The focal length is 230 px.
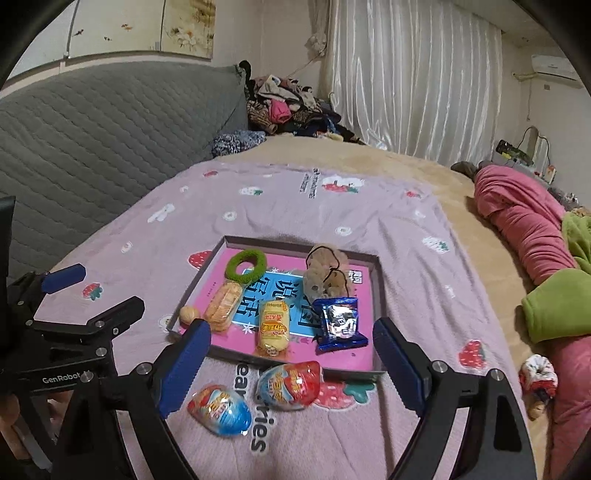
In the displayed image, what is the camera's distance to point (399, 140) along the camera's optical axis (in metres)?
2.05

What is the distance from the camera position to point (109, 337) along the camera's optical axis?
0.10 metres

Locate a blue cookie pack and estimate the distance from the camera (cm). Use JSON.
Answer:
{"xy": [340, 325], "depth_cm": 29.5}

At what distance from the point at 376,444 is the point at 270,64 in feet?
9.57

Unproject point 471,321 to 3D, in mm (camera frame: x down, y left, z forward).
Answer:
(116, -325, 308)

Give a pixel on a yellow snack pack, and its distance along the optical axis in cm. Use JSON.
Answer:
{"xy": [273, 325], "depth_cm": 29.2}

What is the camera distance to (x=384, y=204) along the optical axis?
2.025 ft

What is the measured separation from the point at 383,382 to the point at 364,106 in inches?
96.54

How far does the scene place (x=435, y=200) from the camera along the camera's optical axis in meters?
0.68

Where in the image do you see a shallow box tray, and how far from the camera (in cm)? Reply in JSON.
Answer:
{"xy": [379, 288], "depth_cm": 36.2}

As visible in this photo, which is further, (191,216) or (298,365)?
(191,216)

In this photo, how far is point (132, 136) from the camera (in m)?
0.59

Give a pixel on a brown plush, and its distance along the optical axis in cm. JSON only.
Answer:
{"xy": [327, 275], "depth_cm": 34.1}

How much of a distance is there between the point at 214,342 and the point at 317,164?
0.86 metres

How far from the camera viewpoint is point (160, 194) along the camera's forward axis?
0.63 m

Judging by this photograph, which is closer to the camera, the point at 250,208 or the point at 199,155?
the point at 250,208

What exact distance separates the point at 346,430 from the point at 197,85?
4.715ft

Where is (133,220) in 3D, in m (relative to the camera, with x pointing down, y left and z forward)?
(-0.106, 0.453, 0.520)

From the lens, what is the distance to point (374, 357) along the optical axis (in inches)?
11.01

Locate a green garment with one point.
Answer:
(554,302)

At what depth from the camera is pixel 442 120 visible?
1.80m

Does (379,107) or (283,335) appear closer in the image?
(283,335)
